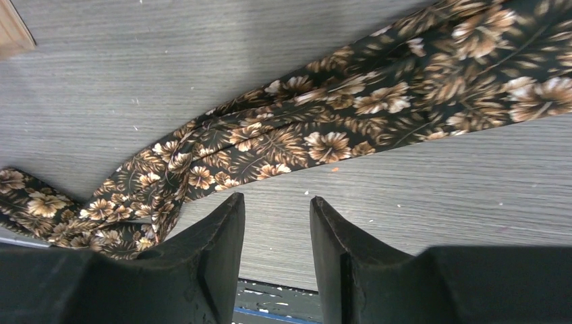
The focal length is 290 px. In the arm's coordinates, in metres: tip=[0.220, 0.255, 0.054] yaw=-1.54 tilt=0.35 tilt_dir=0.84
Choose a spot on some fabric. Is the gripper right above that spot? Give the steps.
Fabric: pixel (457, 72)
Going straight down, the gripper lands at: (293, 158)
Offset right in the picture ~ 0.069 m
Offset up in the picture ~ 0.064 m
Picture right, in the arm's axes = (cos(yaw), sin(yaw)) = (cos(-1.54), sin(-1.54)) = (0.031, -1.000)
Picture up, in the arm's axes = (-sin(yaw), cos(yaw)) = (1.000, 0.031)
Move = offset right * picture right + offset up * picture up = 0.069 * (0.031, -1.000) + 0.064 * (1.000, 0.031) = (0.066, -0.067) m
Target = tip + move = (0.220, 0.255) + (0.066, -0.067) = (0.286, 0.188) m
Length of the move = sqrt(0.066**2 + (-0.067)**2) = 0.094 m
Lined up (within 0.02 m)? 0.094 >= 0.02, so no
